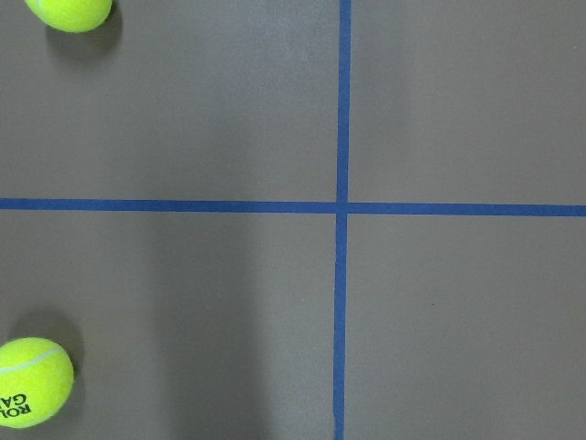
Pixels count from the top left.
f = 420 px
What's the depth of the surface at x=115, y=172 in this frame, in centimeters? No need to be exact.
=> about 38 centimeters
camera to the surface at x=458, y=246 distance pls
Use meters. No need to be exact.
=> about 0.37 meters
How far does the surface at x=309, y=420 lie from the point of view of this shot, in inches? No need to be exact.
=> about 15 inches
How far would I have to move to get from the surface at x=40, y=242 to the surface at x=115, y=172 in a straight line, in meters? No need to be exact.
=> about 0.09 meters
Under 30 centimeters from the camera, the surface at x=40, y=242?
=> no
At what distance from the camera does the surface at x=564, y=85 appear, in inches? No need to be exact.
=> about 15 inches
